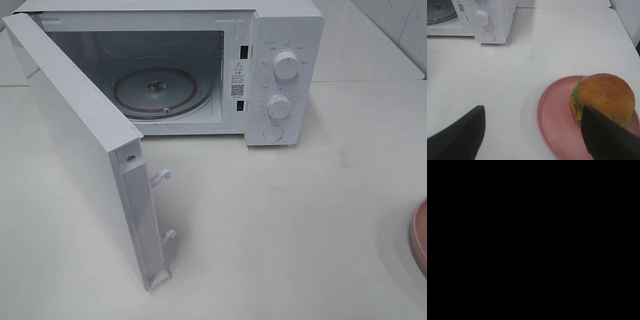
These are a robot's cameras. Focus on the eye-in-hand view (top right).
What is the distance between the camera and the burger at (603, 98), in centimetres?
Looks like 29.6 cm.

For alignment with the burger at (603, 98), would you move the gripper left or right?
Looks like right.

